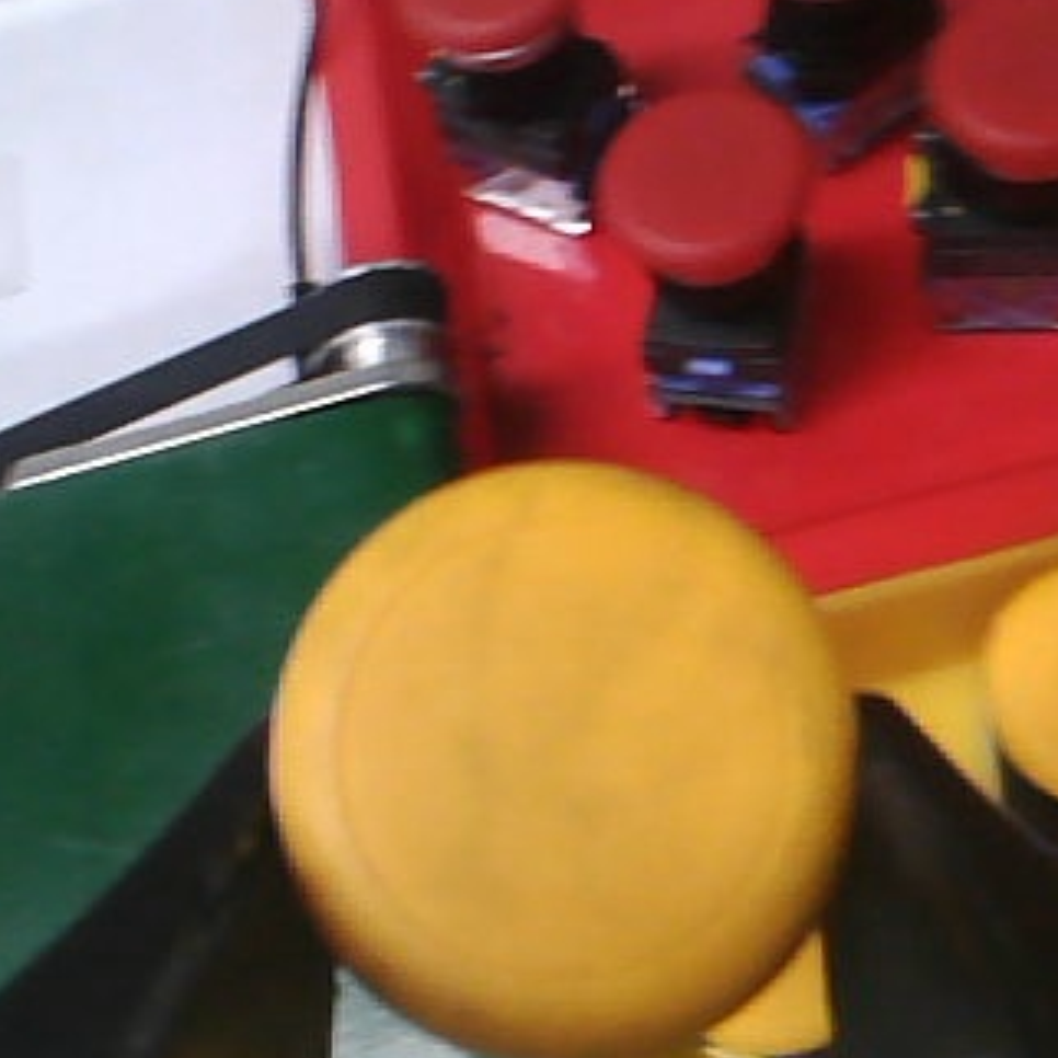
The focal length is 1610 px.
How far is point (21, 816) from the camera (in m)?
0.266
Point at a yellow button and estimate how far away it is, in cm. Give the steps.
Position in the image: (570, 724)
Endpoints: (274, 763), (852, 763)
Apparent size = 852 - 274 = 578 px
Actual size ≈ 3.6 cm
Depth = focal length × actual size / apparent size = 1610 × 3.6 / 578 = 10.0 cm
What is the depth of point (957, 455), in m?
0.335
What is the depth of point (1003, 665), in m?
0.245
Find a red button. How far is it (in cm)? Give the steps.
Position in the image: (708, 179)
Endpoints: (638, 258), (776, 108)
Apparent size = √((776 - 638)² + (258 - 108)²) = 204 px
Actual size ≈ 3.7 cm
Depth = focal length × actual size / apparent size = 1610 × 3.7 / 204 = 29.2 cm
